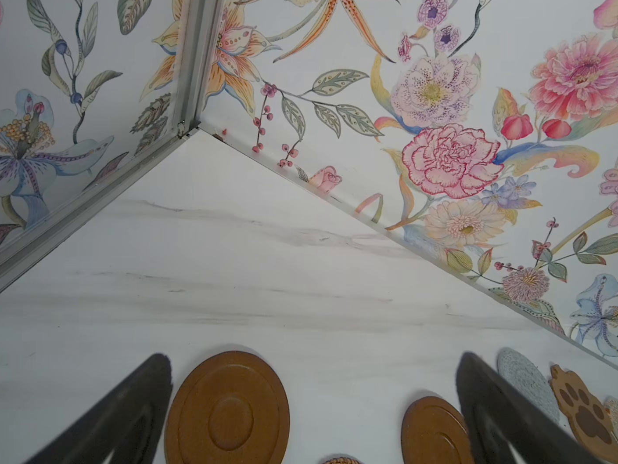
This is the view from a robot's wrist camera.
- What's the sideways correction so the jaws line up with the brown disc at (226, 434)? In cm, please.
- Estimate: 7.5cm to the left.
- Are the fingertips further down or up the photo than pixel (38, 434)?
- In the photo, the fingertips appear further up.
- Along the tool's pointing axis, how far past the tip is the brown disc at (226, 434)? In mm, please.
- 86mm.
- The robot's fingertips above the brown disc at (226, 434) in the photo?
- Yes.
